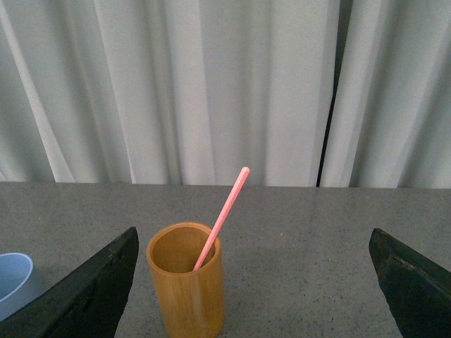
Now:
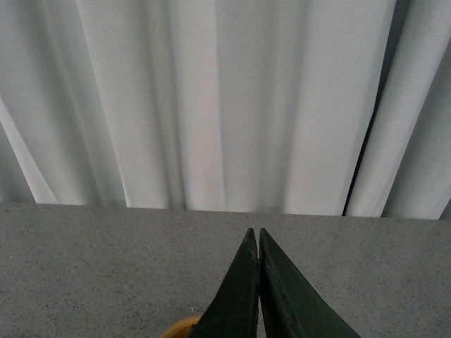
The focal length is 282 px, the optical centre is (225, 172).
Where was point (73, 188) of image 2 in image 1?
[88, 167]
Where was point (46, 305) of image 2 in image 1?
[69, 248]
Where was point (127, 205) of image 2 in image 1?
[133, 182]
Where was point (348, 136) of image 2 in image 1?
[311, 115]
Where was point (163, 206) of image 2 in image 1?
[163, 182]
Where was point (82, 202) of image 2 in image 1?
[95, 180]
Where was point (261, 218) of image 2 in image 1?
[245, 189]
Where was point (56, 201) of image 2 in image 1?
[73, 179]
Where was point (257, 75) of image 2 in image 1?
[235, 66]
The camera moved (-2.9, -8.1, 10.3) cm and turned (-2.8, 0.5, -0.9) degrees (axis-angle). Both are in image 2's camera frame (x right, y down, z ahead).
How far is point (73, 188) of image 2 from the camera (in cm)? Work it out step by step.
In image 1: (88, 167)
Lens distortion: small
Corrected for the turn = (88, 167) rotated by (2.8, -0.5, 0.9) degrees = (85, 151)
Shift in y = 151 - 188 = -37 px
Pixels from centre = 151 - 172 = -21 px
Depth = (focal length * move down - pixels from centre * move ahead) / shift = (282 * (-8.1) - (-21) * 10.3) / (-37) = (-2284.2 - (-216.3)) / (-37) = -2067.9 / (-37) = 55.9 cm
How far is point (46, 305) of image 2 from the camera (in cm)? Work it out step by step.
In image 1: (69, 248)
Lens distortion: small
Corrected for the turn = (69, 248) rotated by (2.8, -0.5, 0.9) degrees = (67, 231)
Shift in y = 231 - 305 = -74 px
Pixels from centre = 231 - 172 = 59 px
Depth = (focal length * move down - pixels from centre * move ahead) / shift = (282 * (-8.1) - 59 * 10.3) / (-74) = (-2284.2 - 607.7) / (-74) = -2891.9 / (-74) = 39.1 cm
